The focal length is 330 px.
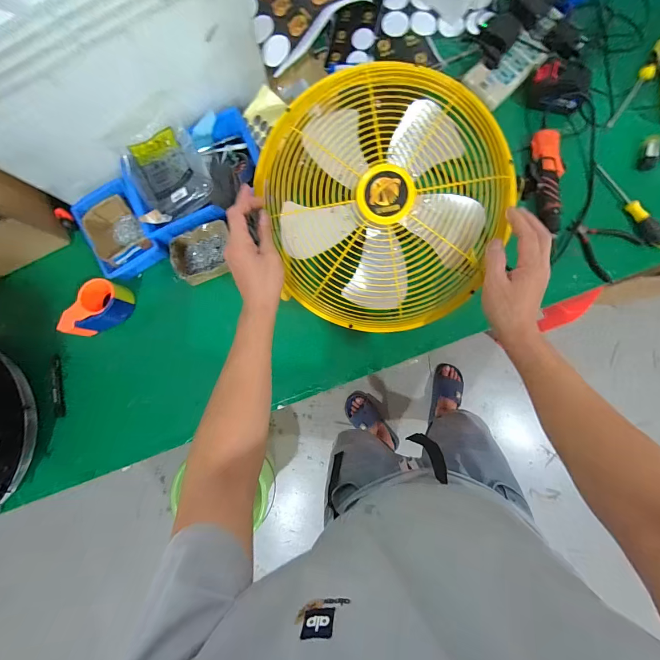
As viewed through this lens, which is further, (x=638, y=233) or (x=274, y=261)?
(x=638, y=233)

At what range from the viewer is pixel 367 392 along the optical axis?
4.629ft

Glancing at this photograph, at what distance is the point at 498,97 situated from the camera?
72.6 cm

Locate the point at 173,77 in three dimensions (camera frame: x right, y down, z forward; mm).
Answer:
(-308, -495, 643)

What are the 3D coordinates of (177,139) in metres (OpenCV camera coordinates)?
(-0.323, -0.404, 0.692)

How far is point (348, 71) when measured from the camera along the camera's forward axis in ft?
1.497

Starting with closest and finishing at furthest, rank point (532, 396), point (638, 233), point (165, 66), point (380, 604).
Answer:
point (380, 604), point (532, 396), point (165, 66), point (638, 233)

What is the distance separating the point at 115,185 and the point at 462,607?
0.899m

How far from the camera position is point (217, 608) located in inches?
9.26

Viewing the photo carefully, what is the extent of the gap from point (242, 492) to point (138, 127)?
0.759m

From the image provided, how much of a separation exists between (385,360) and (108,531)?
3.783 ft

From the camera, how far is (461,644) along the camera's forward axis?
0.652ft

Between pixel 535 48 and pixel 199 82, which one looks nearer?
pixel 199 82

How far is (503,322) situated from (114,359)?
0.815 m

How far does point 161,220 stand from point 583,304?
3.680 ft

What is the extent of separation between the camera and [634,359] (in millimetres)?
1338

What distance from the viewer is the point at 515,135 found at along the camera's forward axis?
0.729m

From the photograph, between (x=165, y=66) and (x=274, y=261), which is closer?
(x=274, y=261)

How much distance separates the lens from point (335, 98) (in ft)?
1.502

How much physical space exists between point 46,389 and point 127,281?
30.5 centimetres

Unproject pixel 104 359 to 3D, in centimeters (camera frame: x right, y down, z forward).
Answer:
(-52.8, 6.9, 76.5)

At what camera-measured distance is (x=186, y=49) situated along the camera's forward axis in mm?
601

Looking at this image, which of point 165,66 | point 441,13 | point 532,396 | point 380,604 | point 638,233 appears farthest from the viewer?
point 441,13
